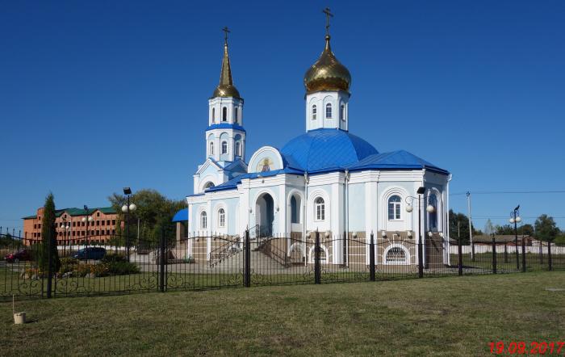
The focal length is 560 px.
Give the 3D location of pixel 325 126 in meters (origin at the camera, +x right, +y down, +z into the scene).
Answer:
(2.77, -3.34, 36.09)

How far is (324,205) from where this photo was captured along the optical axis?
3047cm

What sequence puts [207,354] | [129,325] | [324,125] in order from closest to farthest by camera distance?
[207,354], [129,325], [324,125]

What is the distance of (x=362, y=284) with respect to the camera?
1709cm

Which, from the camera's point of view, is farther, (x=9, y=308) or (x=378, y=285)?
(x=378, y=285)

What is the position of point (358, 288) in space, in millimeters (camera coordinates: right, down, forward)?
(2113, 3053, 15570)

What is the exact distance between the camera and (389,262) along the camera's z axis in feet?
91.2

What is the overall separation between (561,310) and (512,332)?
2981 millimetres

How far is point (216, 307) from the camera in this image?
1171 cm

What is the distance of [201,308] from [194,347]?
3.58 metres

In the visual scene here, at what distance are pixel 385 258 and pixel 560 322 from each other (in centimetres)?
1784

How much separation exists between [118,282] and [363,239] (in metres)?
13.9

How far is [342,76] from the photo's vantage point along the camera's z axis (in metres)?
35.8

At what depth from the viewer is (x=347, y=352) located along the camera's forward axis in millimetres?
7656

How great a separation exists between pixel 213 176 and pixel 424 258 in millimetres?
18379

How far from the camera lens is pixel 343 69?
36.0 metres

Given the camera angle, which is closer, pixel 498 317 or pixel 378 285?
pixel 498 317

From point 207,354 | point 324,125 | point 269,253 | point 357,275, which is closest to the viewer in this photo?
point 207,354

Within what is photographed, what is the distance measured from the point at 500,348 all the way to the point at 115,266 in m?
17.2

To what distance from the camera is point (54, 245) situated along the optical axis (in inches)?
653

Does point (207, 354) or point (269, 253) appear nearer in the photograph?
point (207, 354)

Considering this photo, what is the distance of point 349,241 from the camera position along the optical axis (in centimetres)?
2923

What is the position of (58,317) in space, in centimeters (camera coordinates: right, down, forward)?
(-415, 257, 1041)
